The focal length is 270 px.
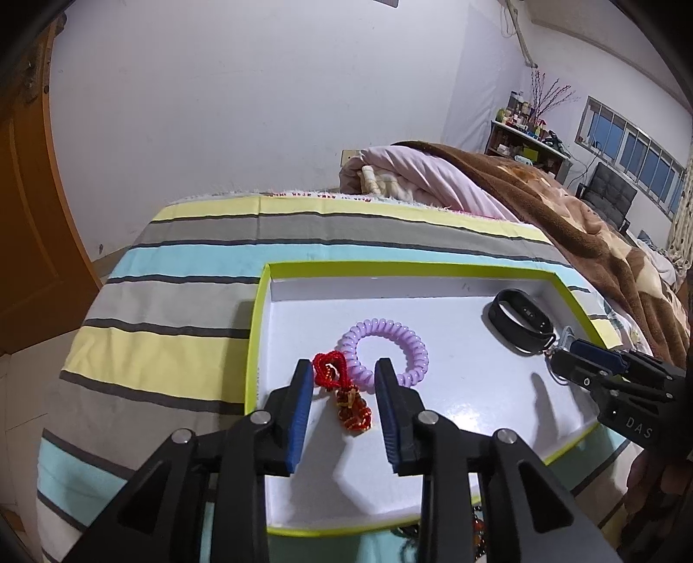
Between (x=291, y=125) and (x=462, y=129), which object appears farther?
(x=462, y=129)

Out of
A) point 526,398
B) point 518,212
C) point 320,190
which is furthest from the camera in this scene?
point 320,190

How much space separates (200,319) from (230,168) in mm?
1055

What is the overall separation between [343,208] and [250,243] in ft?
0.387

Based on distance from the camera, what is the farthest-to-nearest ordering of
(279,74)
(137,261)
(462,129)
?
(462,129) > (279,74) > (137,261)

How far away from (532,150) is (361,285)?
8.234 ft

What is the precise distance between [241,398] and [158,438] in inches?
2.21

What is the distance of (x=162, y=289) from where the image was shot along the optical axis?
0.585ft

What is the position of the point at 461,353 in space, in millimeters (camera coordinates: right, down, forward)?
(83, 39, 170)

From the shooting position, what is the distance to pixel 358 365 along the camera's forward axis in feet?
0.490

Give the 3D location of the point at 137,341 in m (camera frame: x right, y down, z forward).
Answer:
(-0.141, 0.030, 0.142)

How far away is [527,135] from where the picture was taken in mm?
1489

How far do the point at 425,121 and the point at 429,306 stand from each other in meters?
1.642

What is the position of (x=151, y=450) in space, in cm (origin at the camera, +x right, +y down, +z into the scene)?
(-10.2, 8.2, 9.8)

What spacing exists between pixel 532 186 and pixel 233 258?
0.935 meters

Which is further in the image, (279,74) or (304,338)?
(279,74)

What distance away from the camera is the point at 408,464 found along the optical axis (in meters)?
0.065

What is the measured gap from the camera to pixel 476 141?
170.1 cm

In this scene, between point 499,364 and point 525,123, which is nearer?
point 499,364

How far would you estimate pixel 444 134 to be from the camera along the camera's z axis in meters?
1.487

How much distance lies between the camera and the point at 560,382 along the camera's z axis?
0.513 feet

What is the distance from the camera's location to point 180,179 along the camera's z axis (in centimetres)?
87.3

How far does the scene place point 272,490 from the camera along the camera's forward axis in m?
0.099
